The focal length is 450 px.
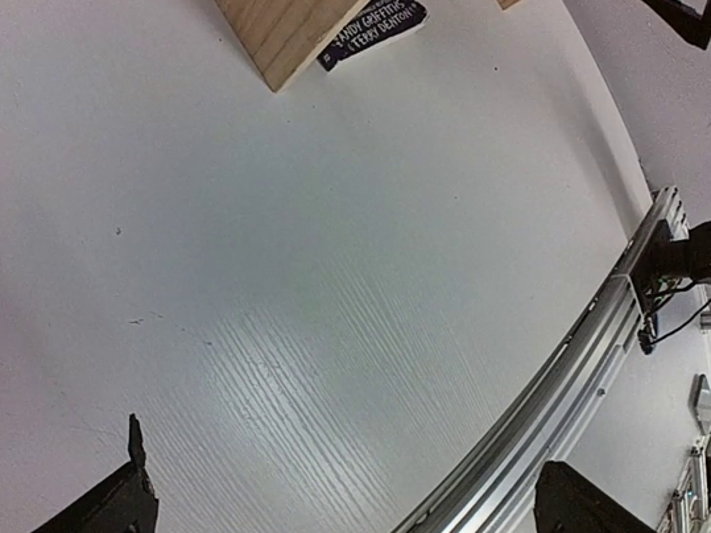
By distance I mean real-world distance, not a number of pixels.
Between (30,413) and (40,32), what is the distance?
27.5cm

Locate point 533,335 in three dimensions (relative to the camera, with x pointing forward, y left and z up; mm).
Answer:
(470, -198, -77)

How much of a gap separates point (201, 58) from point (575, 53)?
23.37 inches

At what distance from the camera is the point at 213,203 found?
0.311 m

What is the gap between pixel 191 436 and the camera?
285 millimetres

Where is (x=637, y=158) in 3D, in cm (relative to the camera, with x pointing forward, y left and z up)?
(68.2, -50.7, 19.1)

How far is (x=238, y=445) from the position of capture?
0.300m

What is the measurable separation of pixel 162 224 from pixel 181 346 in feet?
0.278

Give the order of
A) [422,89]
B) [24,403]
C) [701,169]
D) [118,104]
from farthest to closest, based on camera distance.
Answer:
[701,169], [422,89], [118,104], [24,403]

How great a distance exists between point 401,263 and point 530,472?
0.280 metres

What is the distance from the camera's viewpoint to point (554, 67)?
568mm

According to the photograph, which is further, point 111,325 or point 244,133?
point 244,133

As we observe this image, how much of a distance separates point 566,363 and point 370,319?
279 millimetres

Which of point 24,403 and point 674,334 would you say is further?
point 674,334

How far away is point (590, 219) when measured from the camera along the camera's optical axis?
560mm

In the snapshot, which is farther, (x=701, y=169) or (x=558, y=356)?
(x=701, y=169)

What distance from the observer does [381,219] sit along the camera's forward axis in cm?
38.2

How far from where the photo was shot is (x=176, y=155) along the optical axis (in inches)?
11.80

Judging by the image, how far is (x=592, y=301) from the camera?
0.545 metres

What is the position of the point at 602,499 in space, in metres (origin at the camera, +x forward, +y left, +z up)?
(0.072, -0.049, -0.047)

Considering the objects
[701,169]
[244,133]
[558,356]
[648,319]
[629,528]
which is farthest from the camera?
[701,169]

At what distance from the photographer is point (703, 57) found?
1.757 ft

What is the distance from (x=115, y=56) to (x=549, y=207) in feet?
1.589
